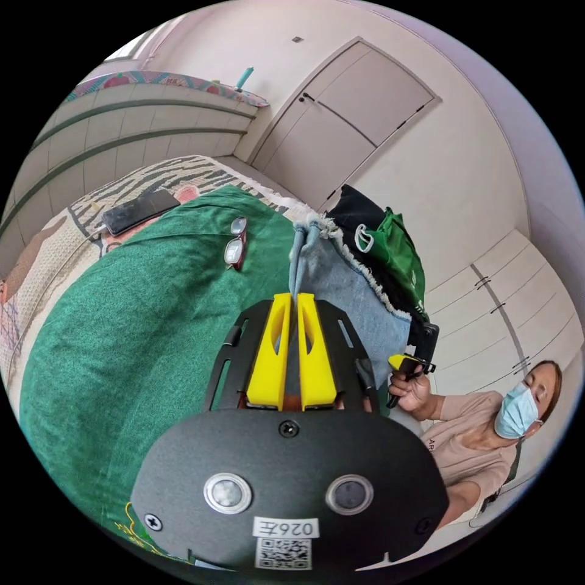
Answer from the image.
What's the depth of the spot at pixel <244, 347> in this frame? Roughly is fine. Looks like 8 cm.
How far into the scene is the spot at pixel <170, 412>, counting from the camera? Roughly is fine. That's 16 cm.
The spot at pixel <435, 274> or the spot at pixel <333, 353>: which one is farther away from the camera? Farther: the spot at pixel <435, 274>
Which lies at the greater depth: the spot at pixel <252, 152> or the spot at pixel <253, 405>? The spot at pixel <252, 152>, by depth.
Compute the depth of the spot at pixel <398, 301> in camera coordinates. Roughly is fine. 38 cm or so.
